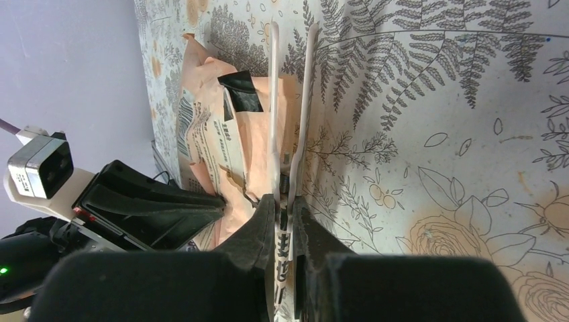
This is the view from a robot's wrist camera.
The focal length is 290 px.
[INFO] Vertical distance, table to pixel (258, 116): 3.5 centimeters
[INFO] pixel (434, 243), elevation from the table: 0.0 centimeters
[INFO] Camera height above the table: 13.1 centimeters
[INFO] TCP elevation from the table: 5.6 centimeters
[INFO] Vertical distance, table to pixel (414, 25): 0.0 centimeters
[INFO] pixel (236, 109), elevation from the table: 4.3 centimeters
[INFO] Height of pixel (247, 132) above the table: 3.6 centimeters
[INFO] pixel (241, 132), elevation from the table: 4.0 centimeters
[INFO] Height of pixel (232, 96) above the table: 4.5 centimeters
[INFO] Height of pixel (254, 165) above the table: 3.2 centimeters
